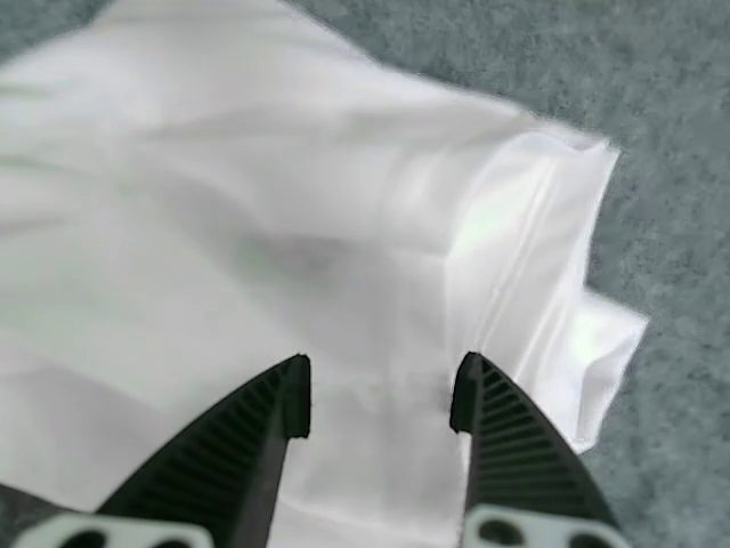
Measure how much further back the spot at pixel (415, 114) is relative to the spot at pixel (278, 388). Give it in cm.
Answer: 5.9 cm.
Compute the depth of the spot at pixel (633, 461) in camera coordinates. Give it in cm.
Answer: 15.6 cm.
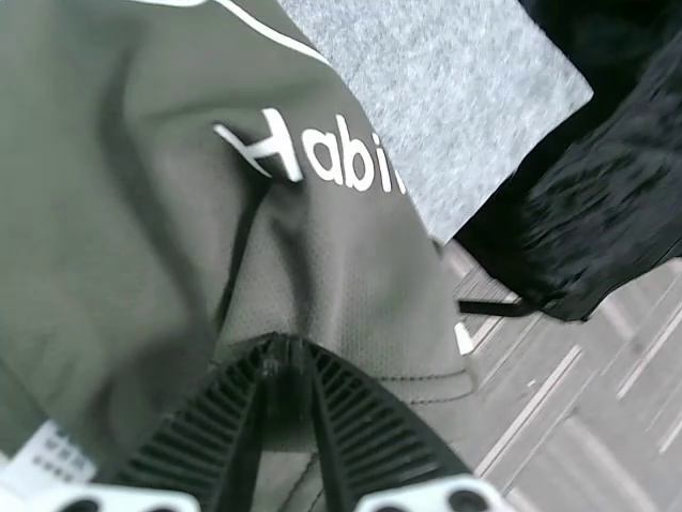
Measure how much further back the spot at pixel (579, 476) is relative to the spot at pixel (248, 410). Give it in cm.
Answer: 114.8 cm.
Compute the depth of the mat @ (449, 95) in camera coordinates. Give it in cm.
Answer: 23.2 cm.
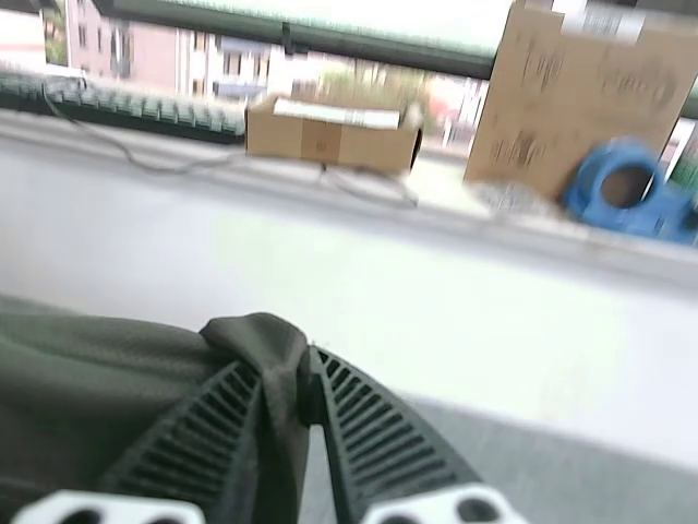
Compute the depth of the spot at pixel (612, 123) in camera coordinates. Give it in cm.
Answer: 42.4 cm.
